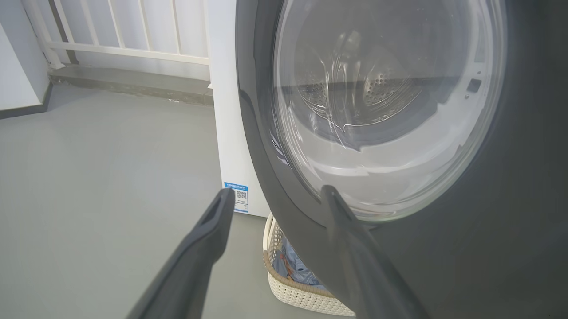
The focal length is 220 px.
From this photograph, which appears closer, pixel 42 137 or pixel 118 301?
pixel 118 301

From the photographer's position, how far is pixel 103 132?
35.77 inches

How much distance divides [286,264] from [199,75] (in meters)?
1.113

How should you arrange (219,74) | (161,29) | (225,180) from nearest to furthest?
1. (219,74)
2. (225,180)
3. (161,29)

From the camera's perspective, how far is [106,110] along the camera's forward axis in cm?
106.1

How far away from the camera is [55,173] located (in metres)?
0.696

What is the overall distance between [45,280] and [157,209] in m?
0.269

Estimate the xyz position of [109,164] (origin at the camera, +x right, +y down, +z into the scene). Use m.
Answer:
(-0.600, 0.031, 0.760)

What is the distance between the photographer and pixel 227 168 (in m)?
0.550

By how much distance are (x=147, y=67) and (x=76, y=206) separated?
0.912m

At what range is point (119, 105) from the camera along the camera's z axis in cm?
111.5

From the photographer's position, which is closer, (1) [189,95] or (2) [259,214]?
(2) [259,214]

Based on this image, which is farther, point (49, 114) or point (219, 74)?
point (49, 114)

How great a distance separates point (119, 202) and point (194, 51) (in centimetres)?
82.0

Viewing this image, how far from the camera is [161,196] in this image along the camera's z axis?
68.3cm

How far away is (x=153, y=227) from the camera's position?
59.1cm

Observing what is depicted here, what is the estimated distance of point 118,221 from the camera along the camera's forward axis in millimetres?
591

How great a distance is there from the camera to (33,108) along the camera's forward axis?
0.997 metres

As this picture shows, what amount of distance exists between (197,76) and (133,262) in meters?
1.007

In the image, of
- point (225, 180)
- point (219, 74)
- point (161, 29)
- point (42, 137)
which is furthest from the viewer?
point (161, 29)

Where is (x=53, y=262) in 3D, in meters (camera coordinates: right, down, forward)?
(-0.527, 0.249, 0.486)

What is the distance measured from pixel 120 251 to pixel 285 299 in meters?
0.415

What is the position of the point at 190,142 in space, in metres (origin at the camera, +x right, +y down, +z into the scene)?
(-0.375, -0.053, 0.911)
